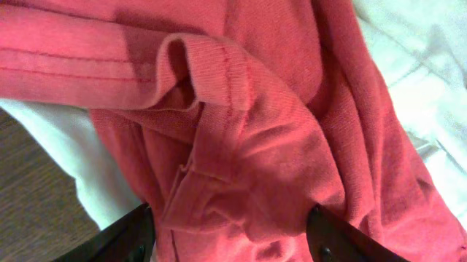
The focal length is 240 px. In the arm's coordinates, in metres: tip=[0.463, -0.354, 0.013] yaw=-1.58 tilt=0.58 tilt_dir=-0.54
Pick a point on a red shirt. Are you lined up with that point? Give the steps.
Red shirt: at (255, 145)
Spot straight below the gripper: (230, 216)
Offset right in the picture ≈ 0.006 m
Offset up in the picture ≈ 0.028 m
Picture right, in the arm's axes = (cos(yaw), sin(yaw)) = (cos(-1.58), sin(-1.58)) = (-0.009, -1.000)
Picture up, in the arm's axes = (-sin(yaw), cos(yaw)) = (1.000, -0.009)
Move = offset right * picture right + offset up * picture up = 0.006 * (-0.009, -1.000) + 0.028 * (1.000, -0.009) = (0.028, -0.006) m
New position = tip + move = (0.463, -0.354) + (0.028, -0.006) = (0.491, -0.360) m
Distance to move = sqrt(0.028^2 + (-0.006)^2) = 0.029 m
Lined up (within 0.02 m)? 0.029 >= 0.02, so no
